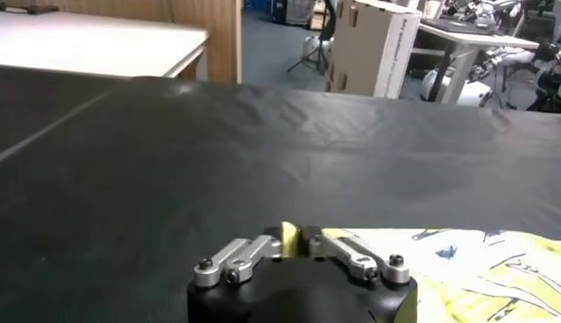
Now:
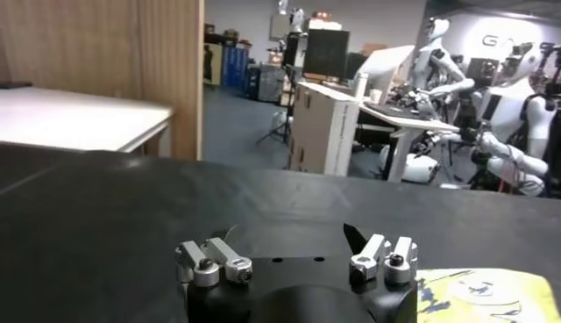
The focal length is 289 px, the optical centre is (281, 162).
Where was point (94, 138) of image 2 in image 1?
[135, 63]
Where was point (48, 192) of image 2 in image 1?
[104, 121]
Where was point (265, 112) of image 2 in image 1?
[294, 37]
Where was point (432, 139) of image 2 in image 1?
[492, 61]
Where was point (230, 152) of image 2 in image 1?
[261, 81]
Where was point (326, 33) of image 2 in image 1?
out of view
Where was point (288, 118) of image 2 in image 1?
[322, 42]
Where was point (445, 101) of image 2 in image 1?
[510, 13]
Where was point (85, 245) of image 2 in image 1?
[157, 178]
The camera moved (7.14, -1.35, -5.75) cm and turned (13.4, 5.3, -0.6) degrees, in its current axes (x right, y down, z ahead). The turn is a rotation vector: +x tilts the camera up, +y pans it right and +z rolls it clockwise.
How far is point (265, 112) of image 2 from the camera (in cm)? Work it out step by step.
In image 1: (294, 37)
Lens distortion: small
Corrected for the turn = (294, 37) rotated by (-13.4, -5.3, 0.6) degrees = (268, 111)
Disparity in x = 268 - 265 = 3 px, too small to triangulate
Depth ~ 511.6 cm
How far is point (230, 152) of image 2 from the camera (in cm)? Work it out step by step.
In image 1: (261, 81)
Lens distortion: small
Corrected for the turn = (261, 81) rotated by (-13.4, -5.3, 0.6) degrees = (235, 150)
Disparity in x = 235 - 230 = 5 px, too small to triangulate
Depth ~ 307.6 cm
